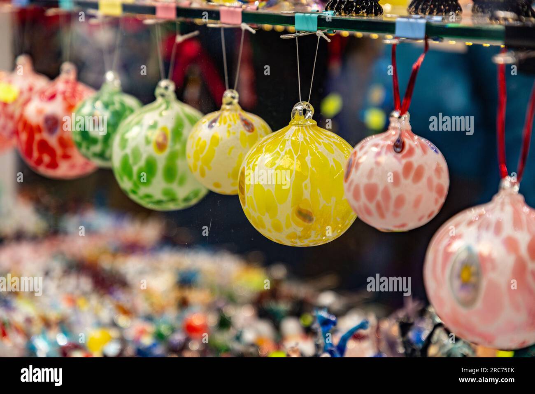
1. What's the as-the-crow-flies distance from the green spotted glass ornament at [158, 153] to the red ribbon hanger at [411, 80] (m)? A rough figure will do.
Looks like 0.21 metres.
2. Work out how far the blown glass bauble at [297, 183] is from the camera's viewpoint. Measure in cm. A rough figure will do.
I'd estimate 68 centimetres.
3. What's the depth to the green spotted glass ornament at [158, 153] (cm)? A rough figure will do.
About 77 centimetres.
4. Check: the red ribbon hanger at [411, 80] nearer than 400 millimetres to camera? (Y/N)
N
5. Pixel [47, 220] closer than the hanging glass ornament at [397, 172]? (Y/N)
N
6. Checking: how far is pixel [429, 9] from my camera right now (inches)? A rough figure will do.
It's 28 inches away.
